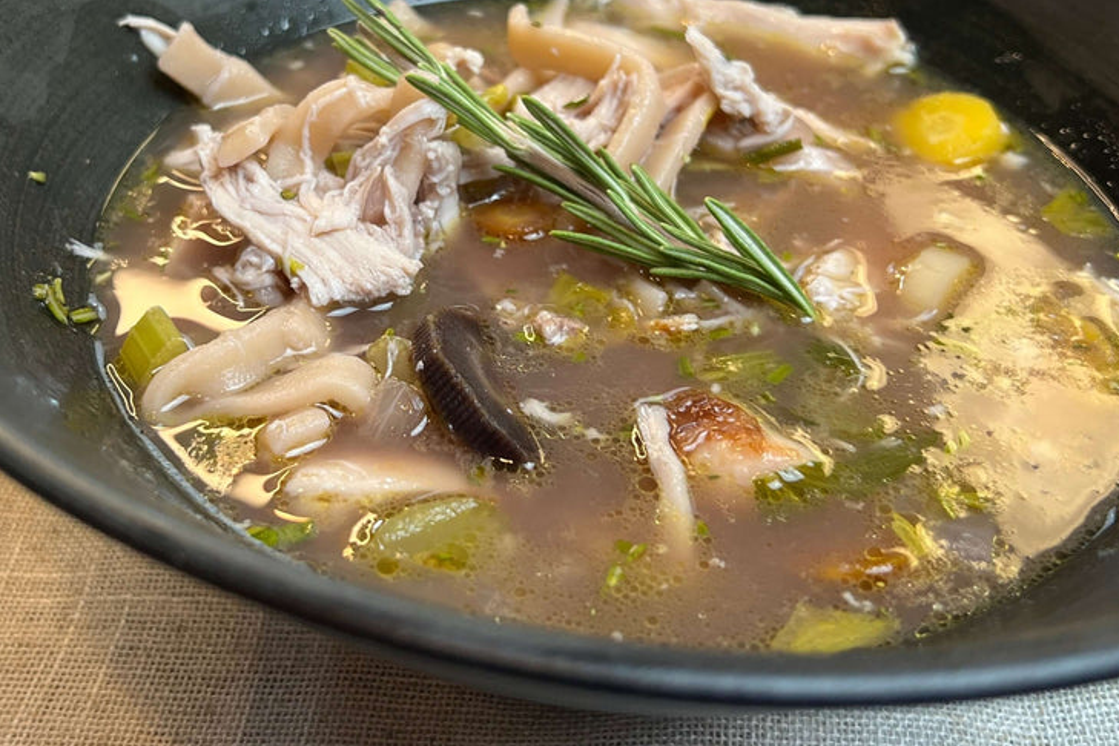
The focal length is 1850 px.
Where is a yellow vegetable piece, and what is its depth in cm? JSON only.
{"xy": [950, 129], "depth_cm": 37.4}
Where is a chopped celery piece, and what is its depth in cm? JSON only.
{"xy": [433, 534], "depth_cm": 29.1}
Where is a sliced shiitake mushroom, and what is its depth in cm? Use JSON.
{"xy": [470, 387], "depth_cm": 30.6}
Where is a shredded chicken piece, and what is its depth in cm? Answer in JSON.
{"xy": [743, 20], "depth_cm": 40.7}
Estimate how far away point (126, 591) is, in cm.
32.0
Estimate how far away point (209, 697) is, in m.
0.303
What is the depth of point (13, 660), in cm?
30.9
